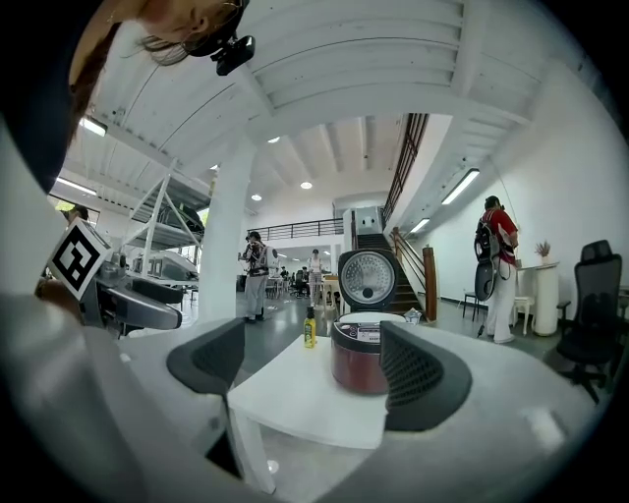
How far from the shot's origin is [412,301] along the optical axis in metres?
2.497

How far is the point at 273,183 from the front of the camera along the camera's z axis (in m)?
6.762

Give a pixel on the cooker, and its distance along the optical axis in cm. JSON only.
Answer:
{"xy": [358, 356], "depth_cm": 28.4}

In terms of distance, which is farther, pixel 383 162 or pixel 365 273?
pixel 383 162

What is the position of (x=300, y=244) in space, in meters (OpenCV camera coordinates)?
(-0.493, -0.183, 6.640)

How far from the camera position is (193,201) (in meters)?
1.338

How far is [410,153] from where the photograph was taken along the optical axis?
245.1 centimetres

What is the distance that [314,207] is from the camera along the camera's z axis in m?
6.719

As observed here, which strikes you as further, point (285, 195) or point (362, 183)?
point (285, 195)

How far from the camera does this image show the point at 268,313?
9.931ft

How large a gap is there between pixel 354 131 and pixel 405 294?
205.97 inches

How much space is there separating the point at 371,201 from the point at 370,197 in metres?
0.186

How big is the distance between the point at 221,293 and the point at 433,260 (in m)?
3.043

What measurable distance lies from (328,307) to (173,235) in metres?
2.443

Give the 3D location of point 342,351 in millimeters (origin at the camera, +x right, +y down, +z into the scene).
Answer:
(77, 253, 318)

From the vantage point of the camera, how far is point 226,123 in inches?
52.12

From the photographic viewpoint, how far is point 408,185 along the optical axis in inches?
103.97

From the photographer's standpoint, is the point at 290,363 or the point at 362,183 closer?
the point at 290,363
